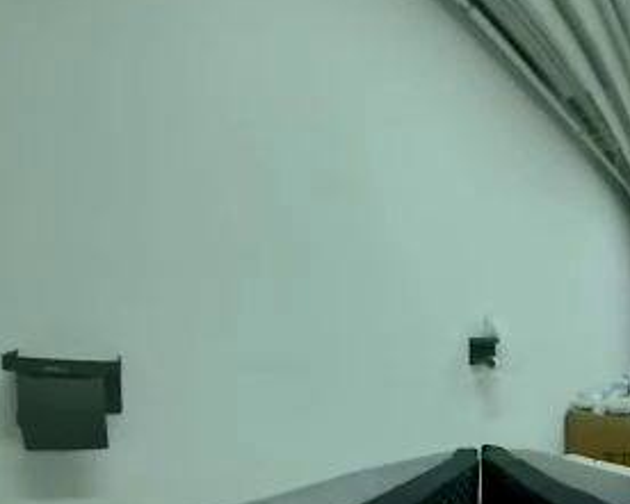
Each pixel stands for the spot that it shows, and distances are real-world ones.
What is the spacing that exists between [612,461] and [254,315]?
1.76 m

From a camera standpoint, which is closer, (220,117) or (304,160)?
(220,117)

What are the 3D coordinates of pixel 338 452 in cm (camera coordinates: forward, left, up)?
(77.5, -2.8, -47.6)

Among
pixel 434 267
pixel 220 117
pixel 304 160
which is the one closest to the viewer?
pixel 220 117

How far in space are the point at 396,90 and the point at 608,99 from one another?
1.57 m

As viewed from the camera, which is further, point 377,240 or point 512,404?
point 512,404

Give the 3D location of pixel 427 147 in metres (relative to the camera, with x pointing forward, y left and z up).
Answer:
(1.084, -0.349, 0.354)

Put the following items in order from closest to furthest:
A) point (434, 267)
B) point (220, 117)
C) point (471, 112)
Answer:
point (220, 117) → point (434, 267) → point (471, 112)

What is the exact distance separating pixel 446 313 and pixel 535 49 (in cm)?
150.2

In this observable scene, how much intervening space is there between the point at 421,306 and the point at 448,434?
430mm

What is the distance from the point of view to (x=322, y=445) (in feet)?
2.50

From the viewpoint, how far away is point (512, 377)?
45.74 inches

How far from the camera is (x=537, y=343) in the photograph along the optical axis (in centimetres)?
129.5

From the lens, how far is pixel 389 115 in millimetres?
1014

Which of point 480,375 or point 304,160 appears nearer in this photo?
point 304,160

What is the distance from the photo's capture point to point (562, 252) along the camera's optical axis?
1553 mm

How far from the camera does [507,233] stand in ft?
4.17

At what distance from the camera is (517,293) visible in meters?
1.25

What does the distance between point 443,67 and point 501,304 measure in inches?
37.86

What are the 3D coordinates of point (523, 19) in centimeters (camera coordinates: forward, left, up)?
(127.3, -86.3, 114.9)

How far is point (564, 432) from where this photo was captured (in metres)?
1.33

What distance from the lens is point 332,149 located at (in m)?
0.90

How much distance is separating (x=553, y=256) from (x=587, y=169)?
118.0 centimetres
